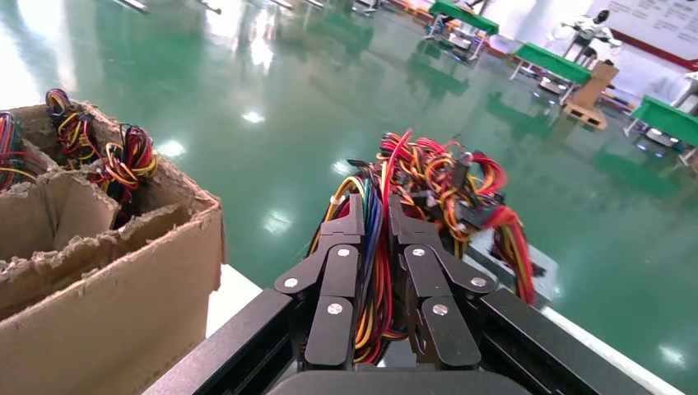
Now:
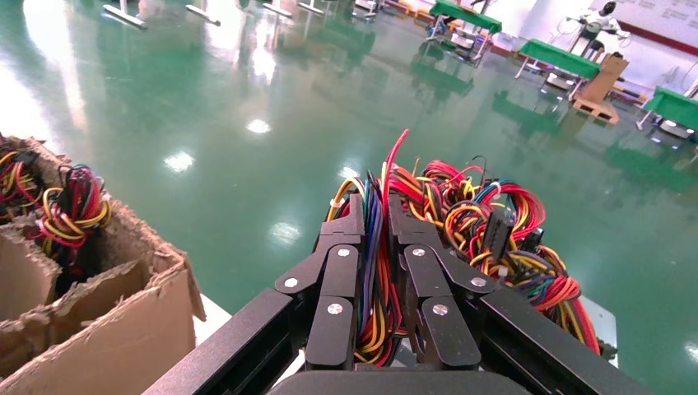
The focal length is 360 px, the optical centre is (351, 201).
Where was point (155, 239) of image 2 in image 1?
[195, 187]
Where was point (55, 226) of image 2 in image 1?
[116, 172]
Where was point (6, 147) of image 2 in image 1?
[71, 109]
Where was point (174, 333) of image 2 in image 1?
[207, 264]
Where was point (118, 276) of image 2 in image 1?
[166, 214]
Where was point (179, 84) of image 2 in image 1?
[181, 69]
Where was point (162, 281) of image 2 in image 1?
[203, 217]
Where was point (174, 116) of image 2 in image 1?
[175, 100]
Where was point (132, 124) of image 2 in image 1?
[134, 106]
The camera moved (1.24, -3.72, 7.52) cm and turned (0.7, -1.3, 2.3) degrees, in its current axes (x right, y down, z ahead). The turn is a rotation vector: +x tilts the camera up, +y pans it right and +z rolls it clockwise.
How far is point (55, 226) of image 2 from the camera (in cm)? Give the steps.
Same point in image 1: (116, 172)
Lens distortion: small
Corrected for the turn = (116, 172) rotated by (-0.7, 1.3, -2.3) degrees = (127, 186)
Parallax in x = 127 - 55 = 72 px
Pixels from centre = 127 - 351 = -224 px
Depth = (focal length * move right - pixels from centre * move ahead) / parallax = (360 * 1.24 - (-224) * 7.52) / 72 = (446.4 - (-1684.48)) / 72 = 2130.88 / 72 = 29.6 cm
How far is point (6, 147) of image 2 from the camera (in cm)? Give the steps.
Same point in image 1: (71, 109)
Lens distortion: small
Corrected for the turn = (71, 109) rotated by (-0.7, 1.3, -2.3) degrees = (81, 126)
Parallax in x = 81 - 6 = 75 px
Pixels from centre = 81 - 351 = -270 px
Depth = (focal length * move right - pixels from centre * move ahead) / parallax = (360 * 1.24 - (-270) * 7.52) / 75 = (446.4 - (-2030.4)) / 75 = 2476.8 / 75 = 33.0 cm
